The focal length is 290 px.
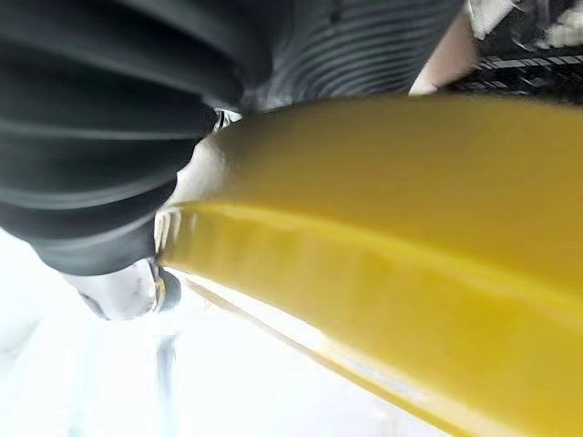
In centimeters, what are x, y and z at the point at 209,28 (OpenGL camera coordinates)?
(-1.2, 3.5, -4.9)

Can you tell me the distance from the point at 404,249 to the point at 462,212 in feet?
0.041

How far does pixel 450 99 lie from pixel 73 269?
4.54 inches

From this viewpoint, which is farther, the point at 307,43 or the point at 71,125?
the point at 307,43

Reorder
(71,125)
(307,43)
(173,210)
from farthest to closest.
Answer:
(307,43)
(173,210)
(71,125)

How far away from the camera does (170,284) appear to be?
0.114 meters

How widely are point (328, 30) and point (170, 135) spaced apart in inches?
2.51

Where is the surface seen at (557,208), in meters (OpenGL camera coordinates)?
(0.049, 0.005, -0.051)

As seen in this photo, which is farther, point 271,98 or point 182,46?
point 271,98

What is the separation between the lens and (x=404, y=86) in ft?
0.510

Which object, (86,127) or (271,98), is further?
(271,98)

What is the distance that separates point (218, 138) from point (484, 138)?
65mm

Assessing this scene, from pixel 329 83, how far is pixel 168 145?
0.070 meters

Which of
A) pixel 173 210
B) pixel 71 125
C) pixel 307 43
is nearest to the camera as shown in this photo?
pixel 71 125

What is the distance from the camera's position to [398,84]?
0.136m

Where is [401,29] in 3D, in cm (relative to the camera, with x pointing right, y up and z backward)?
(4.2, 7.1, -10.0)

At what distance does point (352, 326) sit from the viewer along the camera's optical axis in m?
0.060

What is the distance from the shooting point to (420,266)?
0.177 ft

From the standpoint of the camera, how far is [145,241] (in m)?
0.094

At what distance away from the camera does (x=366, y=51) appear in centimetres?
10.0

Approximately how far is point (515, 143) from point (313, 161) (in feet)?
0.128

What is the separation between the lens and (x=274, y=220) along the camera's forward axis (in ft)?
0.188

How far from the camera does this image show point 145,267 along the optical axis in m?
0.103
